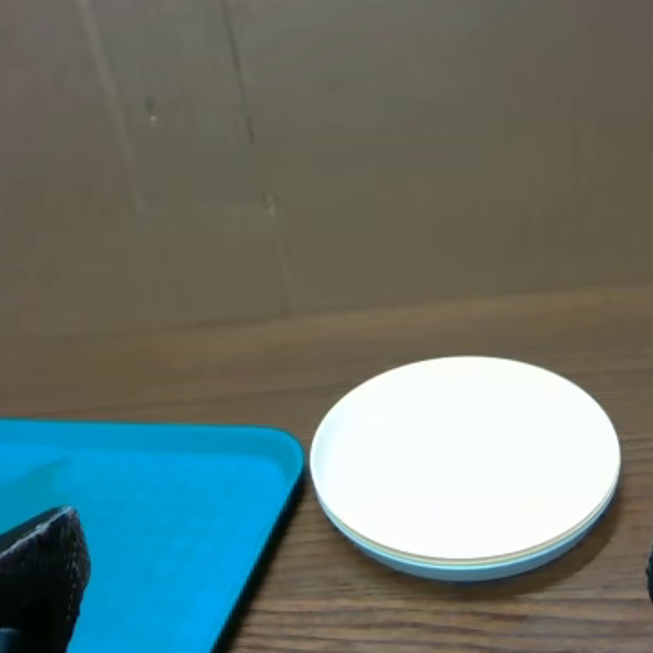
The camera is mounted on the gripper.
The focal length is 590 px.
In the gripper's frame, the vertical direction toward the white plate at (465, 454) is down.
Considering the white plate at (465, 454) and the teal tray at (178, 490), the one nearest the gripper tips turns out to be the white plate.
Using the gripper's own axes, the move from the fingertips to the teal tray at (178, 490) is 130 mm left, 200 mm down and 247 mm forward.
